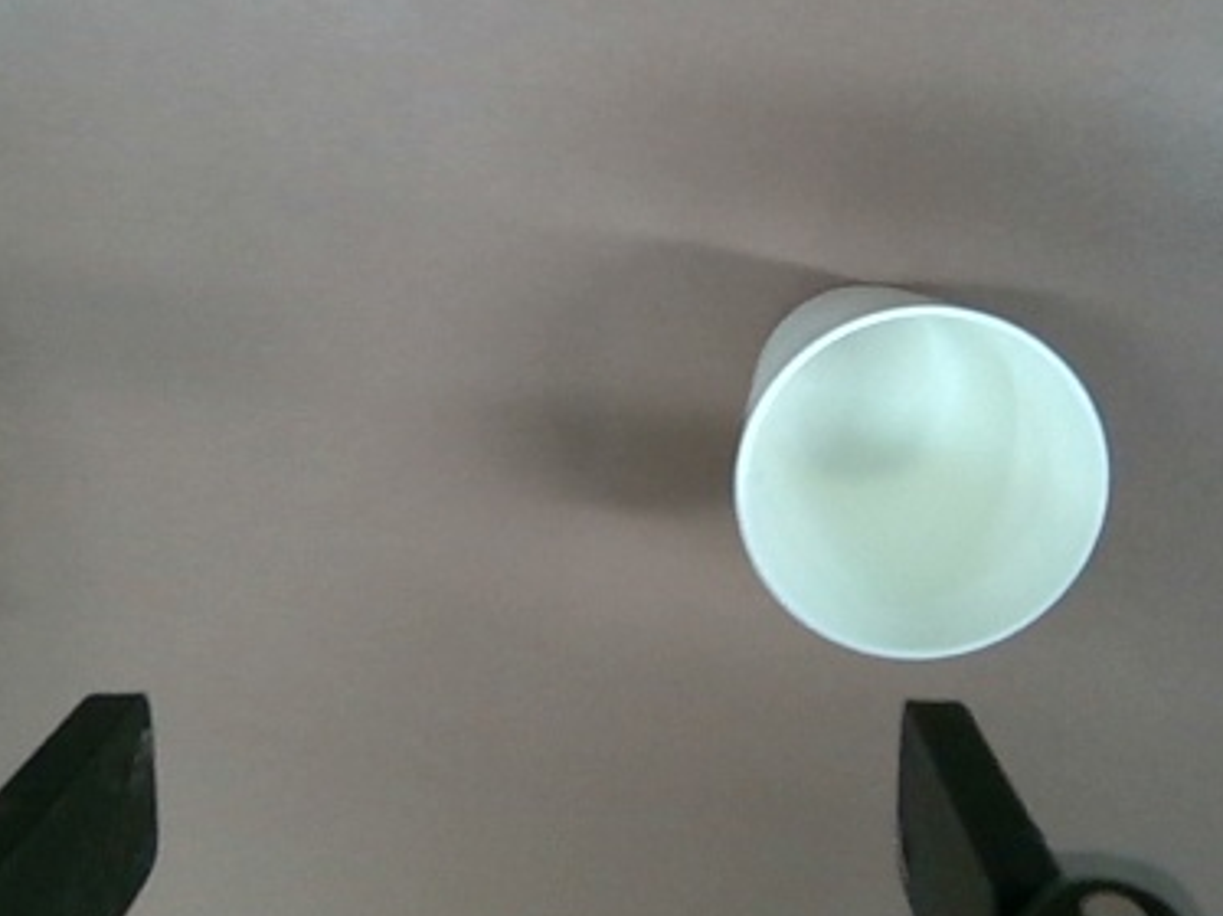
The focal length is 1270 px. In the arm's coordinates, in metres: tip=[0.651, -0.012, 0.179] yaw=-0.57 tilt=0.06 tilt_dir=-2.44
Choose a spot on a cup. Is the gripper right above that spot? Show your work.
Cup: at (923, 475)
Spot straight below the gripper: (581, 414)
Error right in the picture ≈ 0.093 m
Error up in the picture ≈ -0.017 m
Picture right, in the arm's axes = (cos(yaw), sin(yaw)) = (cos(-0.57), sin(-0.57)) = (0.842, -0.540)
Picture up, in the arm's axes = (-sin(yaw), cos(yaw)) = (0.540, 0.842)
Move = error right × picture right + error up × picture up = 0.093 × (0.842, -0.540) + (-0.017) × (0.540, 0.842) = (0.069, -0.065) m
Goal = tip + move = (0.651, -0.012) + (0.069, -0.065) = (0.720, -0.077) m
Distance to move = √(0.069² + (-0.065)²) = 0.095 m
Lined up (within 0.02 m)? 0.095 ≥ 0.02, so no
